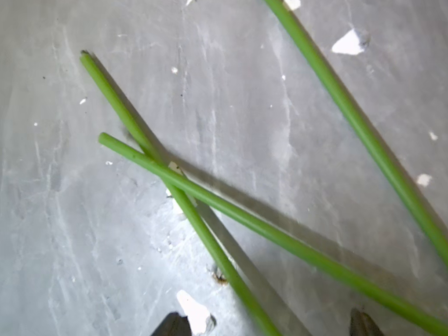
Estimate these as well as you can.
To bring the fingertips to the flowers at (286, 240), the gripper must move 0.9 cm right, 1.4 cm up and 2.3 cm forward.
